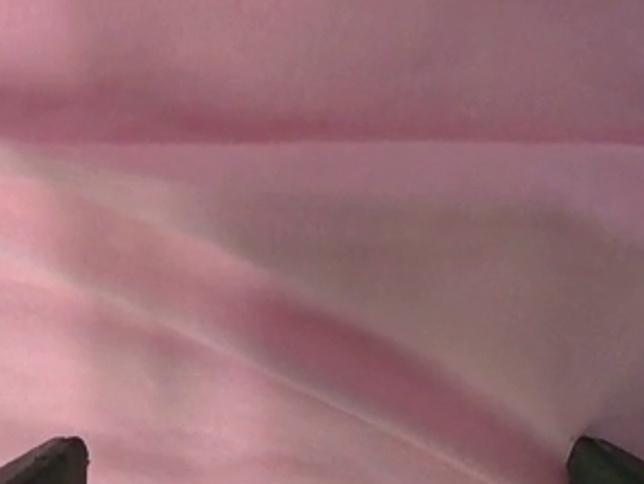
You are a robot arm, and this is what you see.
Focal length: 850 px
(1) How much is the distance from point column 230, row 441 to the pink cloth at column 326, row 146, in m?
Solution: 0.063 metres.
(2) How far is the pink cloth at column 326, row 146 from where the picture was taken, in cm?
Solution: 14.7 centimetres.
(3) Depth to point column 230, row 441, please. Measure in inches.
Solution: 6.6 inches.
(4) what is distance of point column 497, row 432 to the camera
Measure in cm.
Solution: 15.2 centimetres.
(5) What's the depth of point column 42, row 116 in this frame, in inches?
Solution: 6.3 inches.
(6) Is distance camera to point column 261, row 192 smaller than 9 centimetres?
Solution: No.
